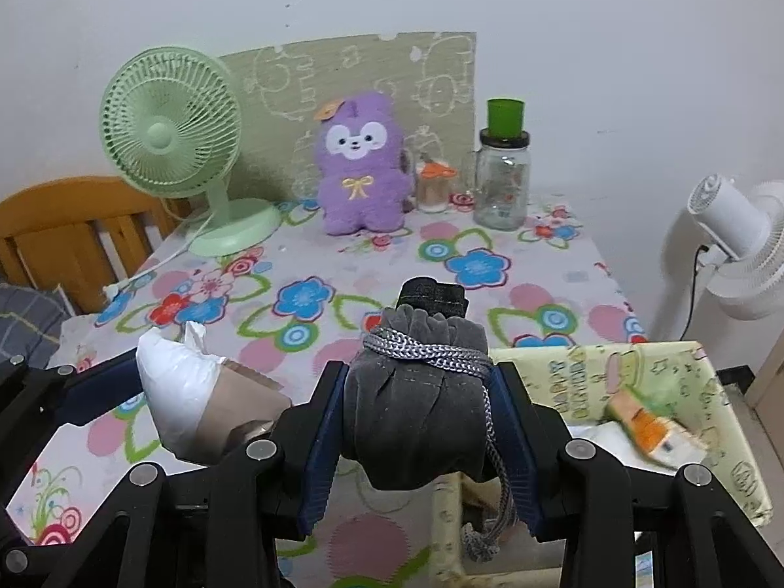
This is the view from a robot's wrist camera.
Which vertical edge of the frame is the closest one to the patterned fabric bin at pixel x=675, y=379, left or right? right
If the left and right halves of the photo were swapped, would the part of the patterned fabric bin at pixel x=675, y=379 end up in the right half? no
